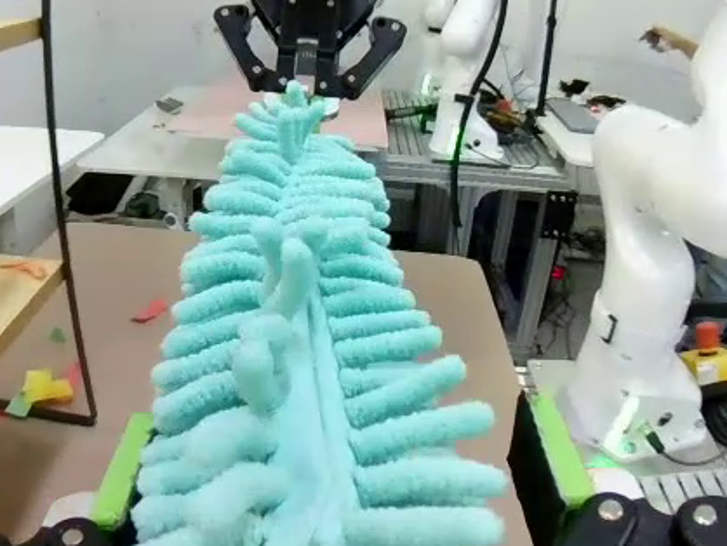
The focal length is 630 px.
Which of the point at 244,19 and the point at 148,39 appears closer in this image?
the point at 244,19

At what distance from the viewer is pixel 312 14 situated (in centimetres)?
38.0

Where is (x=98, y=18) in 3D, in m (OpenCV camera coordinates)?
(-1.341, -1.301, 2.839)

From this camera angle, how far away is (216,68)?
3.140 m

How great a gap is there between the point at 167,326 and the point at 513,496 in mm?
392

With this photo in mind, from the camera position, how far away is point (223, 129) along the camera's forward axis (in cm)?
159.7

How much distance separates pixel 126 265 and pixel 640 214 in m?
0.616

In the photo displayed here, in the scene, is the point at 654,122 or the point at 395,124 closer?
the point at 654,122

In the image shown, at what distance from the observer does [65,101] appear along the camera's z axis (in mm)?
2577

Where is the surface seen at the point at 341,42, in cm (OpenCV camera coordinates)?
(-1.2, -14.9, 39.0)

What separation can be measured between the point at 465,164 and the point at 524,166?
0.586 ft

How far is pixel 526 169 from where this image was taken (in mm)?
1730

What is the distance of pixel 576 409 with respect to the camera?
2.435 feet

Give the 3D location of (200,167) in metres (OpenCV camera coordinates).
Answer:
(-0.449, -0.291, 1.691)

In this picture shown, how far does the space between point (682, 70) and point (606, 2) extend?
645mm

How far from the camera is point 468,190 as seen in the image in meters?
1.785

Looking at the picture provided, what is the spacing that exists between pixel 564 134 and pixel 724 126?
1397 millimetres

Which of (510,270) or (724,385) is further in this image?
(510,270)

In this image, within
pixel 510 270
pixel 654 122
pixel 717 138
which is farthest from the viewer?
pixel 510 270

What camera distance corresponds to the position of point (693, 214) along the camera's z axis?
1.869 ft

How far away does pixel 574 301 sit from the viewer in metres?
2.546

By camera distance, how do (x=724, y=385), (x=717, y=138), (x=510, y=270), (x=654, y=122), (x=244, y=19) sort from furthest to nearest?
(x=510, y=270), (x=724, y=385), (x=654, y=122), (x=717, y=138), (x=244, y=19)

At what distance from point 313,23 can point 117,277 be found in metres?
0.464
